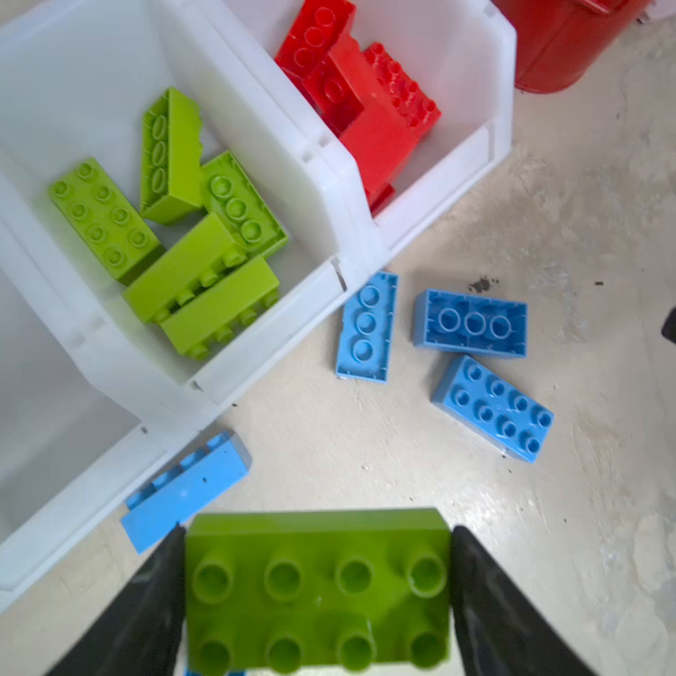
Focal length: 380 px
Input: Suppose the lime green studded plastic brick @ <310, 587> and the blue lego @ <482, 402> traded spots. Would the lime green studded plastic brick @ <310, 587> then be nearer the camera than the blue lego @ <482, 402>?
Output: no
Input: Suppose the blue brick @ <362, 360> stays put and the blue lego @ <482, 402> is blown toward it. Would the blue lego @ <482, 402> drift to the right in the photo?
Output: no
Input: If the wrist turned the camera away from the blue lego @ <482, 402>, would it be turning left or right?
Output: left
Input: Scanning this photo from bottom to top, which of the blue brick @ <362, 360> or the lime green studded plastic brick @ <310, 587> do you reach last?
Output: the blue brick
